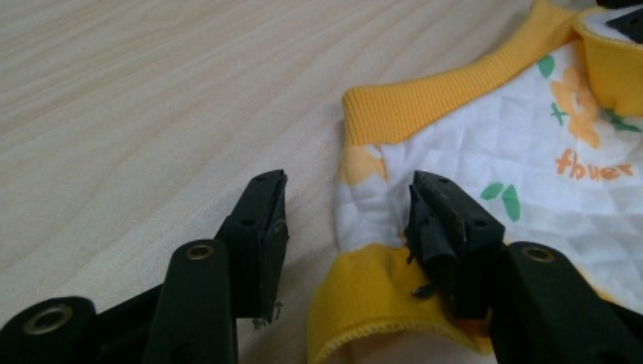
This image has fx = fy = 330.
(1) What's the z-distance of the point at (526,112) from the camera, in millimetres?
Solution: 99
(2) dist the point at (422,93) to the point at (247,94), in millimetres?
Solution: 67
(3) Could you estimate how much farther the point at (247,94) is from the camera than the point at (422,93), in millimetres?
Solution: 28
(4) How far back from the lens is the point at (570,188), in millimetres?
Solution: 93
